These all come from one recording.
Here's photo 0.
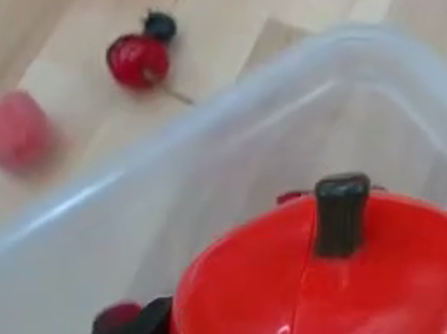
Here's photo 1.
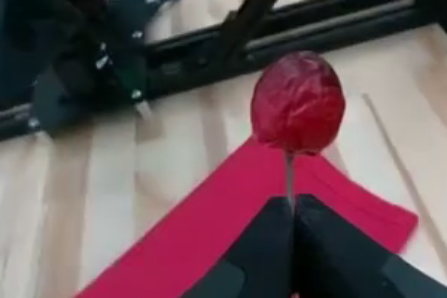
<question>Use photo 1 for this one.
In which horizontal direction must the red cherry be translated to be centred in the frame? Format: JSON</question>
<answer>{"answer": "left"}</answer>
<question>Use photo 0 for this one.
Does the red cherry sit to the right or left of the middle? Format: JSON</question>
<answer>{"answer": "left"}</answer>
